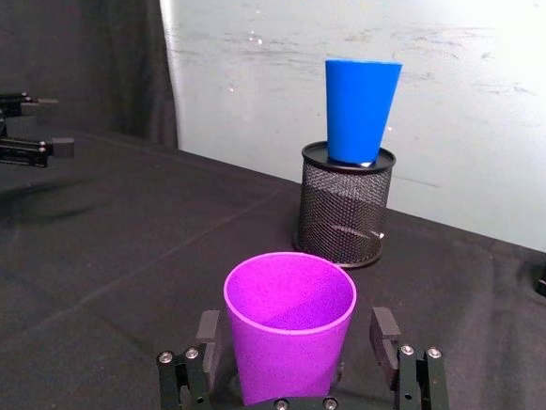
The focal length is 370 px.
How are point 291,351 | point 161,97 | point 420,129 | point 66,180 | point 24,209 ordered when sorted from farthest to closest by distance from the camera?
point 161,97 → point 420,129 → point 66,180 → point 24,209 → point 291,351

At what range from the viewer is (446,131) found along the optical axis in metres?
0.65

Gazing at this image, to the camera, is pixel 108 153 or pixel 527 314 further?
pixel 108 153

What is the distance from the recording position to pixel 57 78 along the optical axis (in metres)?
0.80

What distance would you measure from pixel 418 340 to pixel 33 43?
879mm

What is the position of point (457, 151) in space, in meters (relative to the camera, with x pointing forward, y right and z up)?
(0.653, 0.326, 0.094)

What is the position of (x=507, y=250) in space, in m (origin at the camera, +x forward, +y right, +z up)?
(0.387, 0.245, -0.048)

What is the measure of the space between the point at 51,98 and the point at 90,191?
18.09 inches

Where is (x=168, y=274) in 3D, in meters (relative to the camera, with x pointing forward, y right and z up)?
(0.322, -0.091, -0.060)

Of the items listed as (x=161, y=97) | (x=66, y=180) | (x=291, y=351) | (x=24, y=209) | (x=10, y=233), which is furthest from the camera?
(x=161, y=97)

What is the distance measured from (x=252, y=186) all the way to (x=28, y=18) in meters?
0.61

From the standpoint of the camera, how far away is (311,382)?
17.1 centimetres

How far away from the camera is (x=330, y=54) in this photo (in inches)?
28.96

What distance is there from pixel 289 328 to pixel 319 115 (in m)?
0.64

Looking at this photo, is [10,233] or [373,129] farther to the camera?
[10,233]

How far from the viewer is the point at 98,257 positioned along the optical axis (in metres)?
0.34

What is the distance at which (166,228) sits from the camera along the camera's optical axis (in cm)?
40.0

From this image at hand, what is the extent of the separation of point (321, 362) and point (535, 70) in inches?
23.61

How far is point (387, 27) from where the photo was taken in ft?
2.15

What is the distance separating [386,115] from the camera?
1.017ft

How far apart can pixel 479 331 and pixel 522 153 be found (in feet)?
1.45

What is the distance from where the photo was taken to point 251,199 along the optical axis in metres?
0.48

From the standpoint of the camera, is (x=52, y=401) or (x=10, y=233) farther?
(x=10, y=233)
